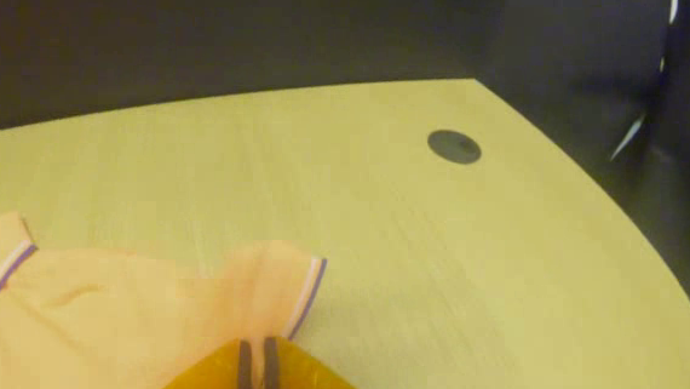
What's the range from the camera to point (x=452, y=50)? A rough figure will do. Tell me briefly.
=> The range from the camera to point (x=452, y=50) is 44 centimeters.
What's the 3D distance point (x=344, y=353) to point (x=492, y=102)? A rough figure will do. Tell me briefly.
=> Going straight from point (x=344, y=353) to point (x=492, y=102) covers 39 centimeters.
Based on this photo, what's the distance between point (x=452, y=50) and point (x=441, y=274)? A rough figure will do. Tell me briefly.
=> As the crow flies, point (x=452, y=50) to point (x=441, y=274) is 33 centimeters.
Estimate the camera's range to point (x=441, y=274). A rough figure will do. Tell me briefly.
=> Seen from the camera, point (x=441, y=274) lies at a depth of 25 centimeters.
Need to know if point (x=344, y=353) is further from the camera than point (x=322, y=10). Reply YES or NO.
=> NO
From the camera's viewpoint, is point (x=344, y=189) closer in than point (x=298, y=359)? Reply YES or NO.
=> NO
